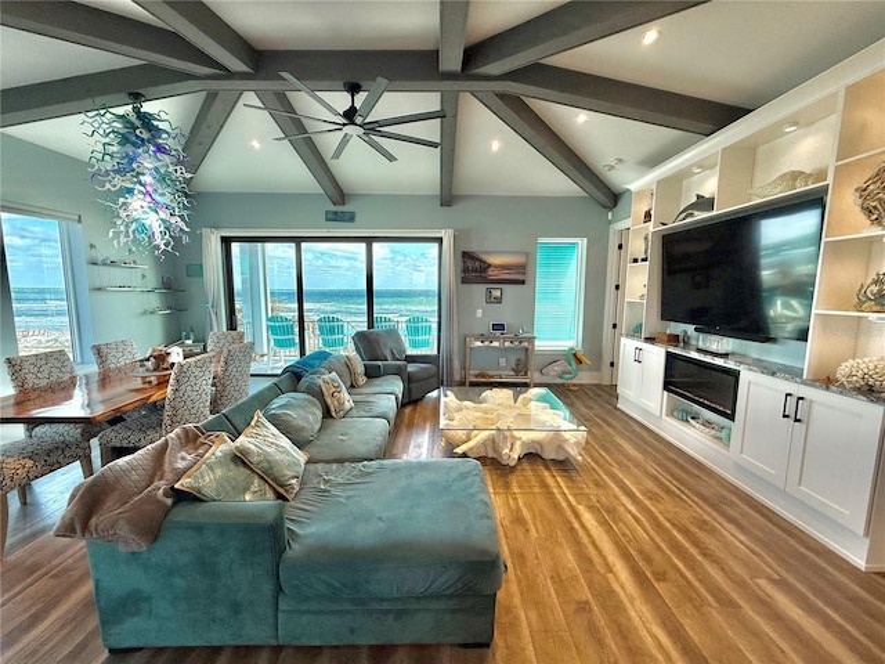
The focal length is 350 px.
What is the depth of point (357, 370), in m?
3.68
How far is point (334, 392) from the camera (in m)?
2.81
